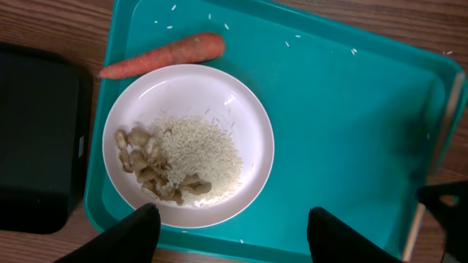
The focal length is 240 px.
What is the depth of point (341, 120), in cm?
29.0
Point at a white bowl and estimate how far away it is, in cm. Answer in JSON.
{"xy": [183, 90], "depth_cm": 25.9}
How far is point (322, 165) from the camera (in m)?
0.299
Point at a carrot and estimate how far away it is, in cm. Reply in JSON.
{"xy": [197, 48], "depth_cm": 23.2}
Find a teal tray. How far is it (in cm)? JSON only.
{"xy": [353, 104], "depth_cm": 28.7}
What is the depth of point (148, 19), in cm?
24.7
